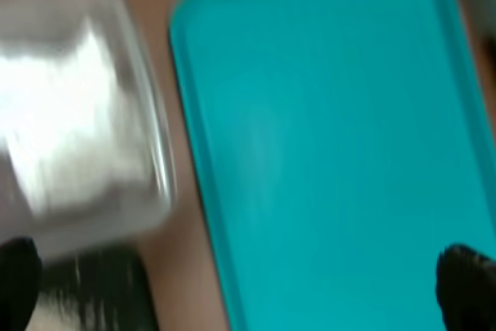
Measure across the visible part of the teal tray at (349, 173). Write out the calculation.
Physical size ≈ 30.5 cm
Opposite edges: (201, 190), (487, 126)
Size in the image = √((487 − 201)² + (190 − 126)²) = 293 px
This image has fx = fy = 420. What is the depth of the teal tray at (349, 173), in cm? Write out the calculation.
Depth = focal length × physical size ÷ size in the image = 420 × 30.5 ÷ 293 = 43.7 cm
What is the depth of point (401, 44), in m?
0.445
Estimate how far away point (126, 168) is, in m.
0.360
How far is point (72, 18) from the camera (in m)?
0.341
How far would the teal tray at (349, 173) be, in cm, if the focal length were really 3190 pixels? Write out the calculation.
Depth = focal length × physical size ÷ size in the image = 3190 × 30.5 ÷ 293 = 332.1 cm
